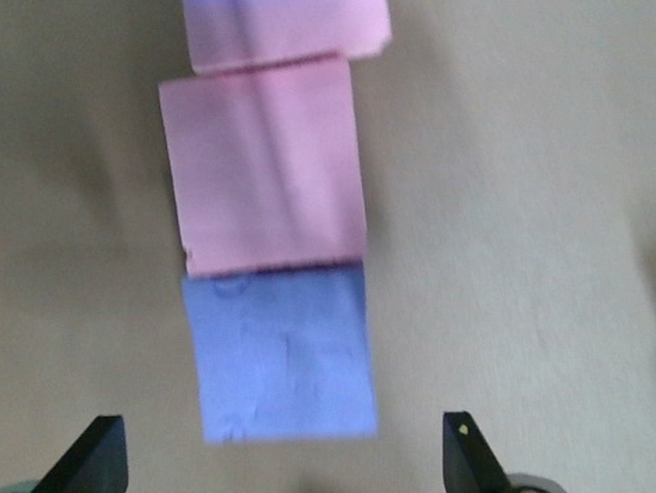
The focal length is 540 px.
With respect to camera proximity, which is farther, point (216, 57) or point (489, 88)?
point (489, 88)

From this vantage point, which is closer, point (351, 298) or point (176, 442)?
point (351, 298)

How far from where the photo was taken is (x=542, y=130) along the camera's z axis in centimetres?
21.8

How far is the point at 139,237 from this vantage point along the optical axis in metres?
0.237

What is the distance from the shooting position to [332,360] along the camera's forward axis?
0.183 metres

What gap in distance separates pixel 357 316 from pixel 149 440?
141 mm

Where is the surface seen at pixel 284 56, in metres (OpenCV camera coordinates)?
(-0.013, -0.057, 0.160)

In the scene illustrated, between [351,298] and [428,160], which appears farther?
[428,160]

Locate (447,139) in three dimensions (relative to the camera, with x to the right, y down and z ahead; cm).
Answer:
(4.9, -4.4, 22.1)

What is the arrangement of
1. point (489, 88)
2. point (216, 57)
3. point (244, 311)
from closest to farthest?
point (216, 57)
point (244, 311)
point (489, 88)

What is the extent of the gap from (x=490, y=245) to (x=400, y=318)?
0.163 ft

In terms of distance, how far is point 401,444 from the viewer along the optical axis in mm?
251

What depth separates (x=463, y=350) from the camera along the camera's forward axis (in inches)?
9.41

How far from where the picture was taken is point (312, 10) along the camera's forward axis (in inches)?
6.14

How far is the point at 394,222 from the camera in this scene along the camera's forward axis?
229mm

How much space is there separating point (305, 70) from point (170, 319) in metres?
0.136

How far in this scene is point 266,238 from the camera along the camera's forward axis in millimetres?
173

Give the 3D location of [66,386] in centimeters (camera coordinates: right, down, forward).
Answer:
(-12.3, 6.6, 25.4)

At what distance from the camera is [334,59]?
0.160 metres

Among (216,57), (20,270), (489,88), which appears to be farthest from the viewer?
(20,270)

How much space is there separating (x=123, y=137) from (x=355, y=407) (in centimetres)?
14.7

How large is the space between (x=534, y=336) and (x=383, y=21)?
0.150 m

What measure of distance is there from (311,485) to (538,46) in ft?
0.714
